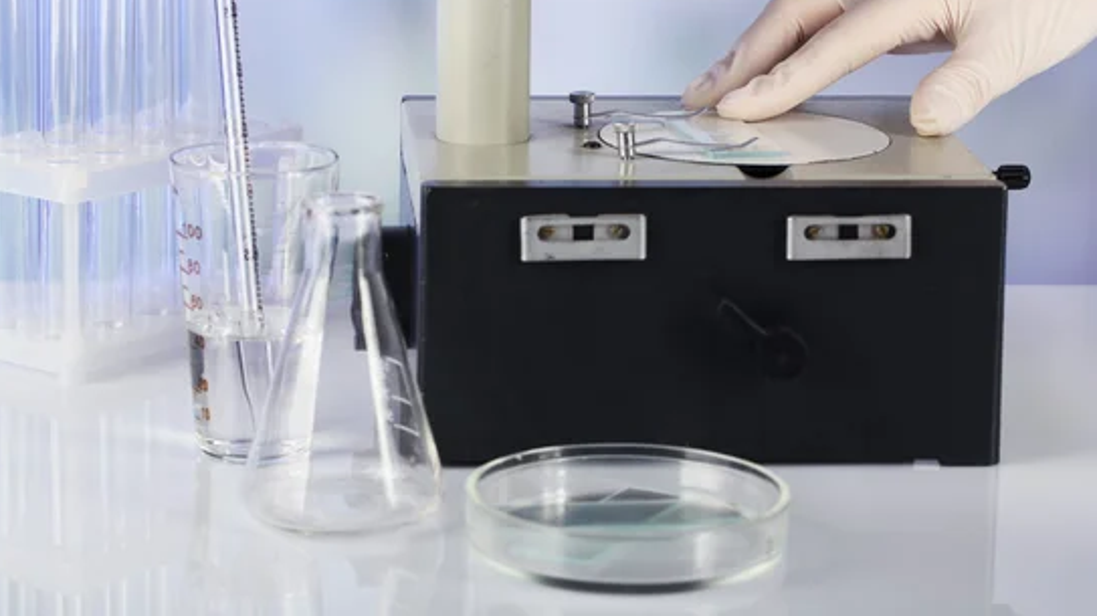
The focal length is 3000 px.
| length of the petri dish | 101 mm |
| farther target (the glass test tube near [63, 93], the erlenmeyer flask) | the glass test tube |
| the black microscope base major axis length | 196 mm |
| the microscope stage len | 192 mm |
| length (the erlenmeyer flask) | 108 mm |
